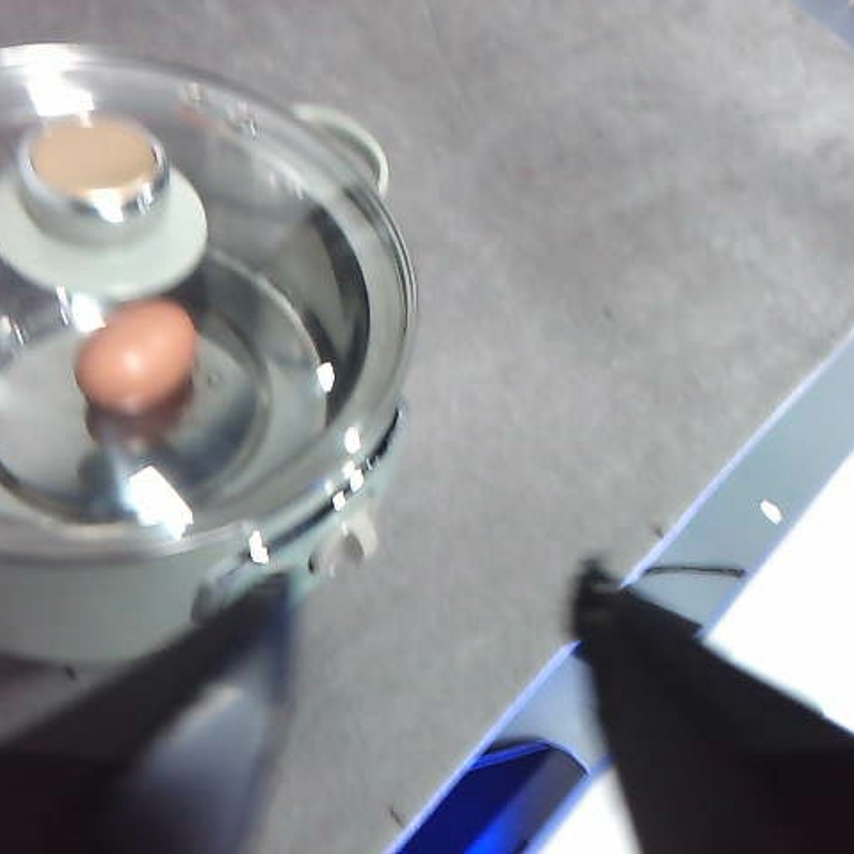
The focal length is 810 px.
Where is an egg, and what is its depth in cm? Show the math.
Location: (134, 363)
Edge pixels: (92, 404), (184, 312)
Apparent size = √((184 - 92)² + (404 - 312)²) = 130 px
Actual size ≈ 6.0 cm
Depth = focal length · actual size / apparent size = 810 · 6.0 / 130 = 37.4 cm
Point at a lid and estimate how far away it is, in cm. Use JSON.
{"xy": [48, 187], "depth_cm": 25.7}
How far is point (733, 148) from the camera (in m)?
0.697
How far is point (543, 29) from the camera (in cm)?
71.3
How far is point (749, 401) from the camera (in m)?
0.556
